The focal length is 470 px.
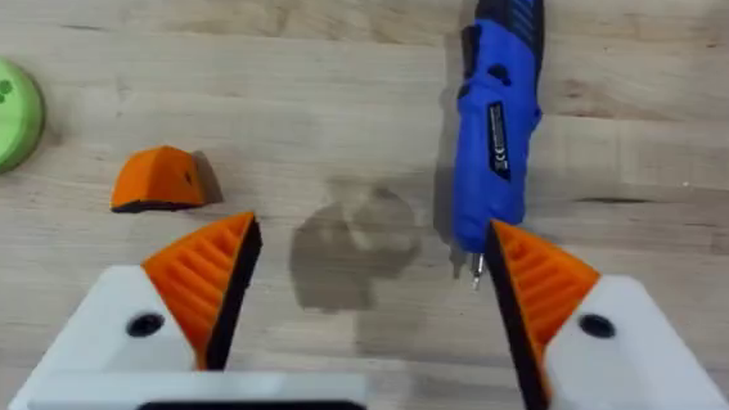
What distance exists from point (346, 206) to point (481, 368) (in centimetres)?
15.0

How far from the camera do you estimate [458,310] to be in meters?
0.339

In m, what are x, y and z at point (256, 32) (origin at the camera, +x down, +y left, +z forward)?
(-0.128, 0.080, 0.343)

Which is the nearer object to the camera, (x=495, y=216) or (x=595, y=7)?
(x=495, y=216)

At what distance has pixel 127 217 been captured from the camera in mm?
343

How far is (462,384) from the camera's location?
338 millimetres

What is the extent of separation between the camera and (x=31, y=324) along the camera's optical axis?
0.344 m

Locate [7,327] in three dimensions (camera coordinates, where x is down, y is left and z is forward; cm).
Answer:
(8.9, 26.1, 34.4)

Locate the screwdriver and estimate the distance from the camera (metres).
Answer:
[498, 100], 0.298 metres

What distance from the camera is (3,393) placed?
344 mm

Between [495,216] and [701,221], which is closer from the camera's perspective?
[495,216]

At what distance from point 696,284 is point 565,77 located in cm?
17.4

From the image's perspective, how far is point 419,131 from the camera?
13.40 inches

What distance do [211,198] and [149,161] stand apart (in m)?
0.070

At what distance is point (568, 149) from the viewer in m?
0.338

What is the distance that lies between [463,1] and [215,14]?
184 mm

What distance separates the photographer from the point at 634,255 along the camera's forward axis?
337 millimetres

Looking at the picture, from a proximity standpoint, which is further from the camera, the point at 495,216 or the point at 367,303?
the point at 367,303
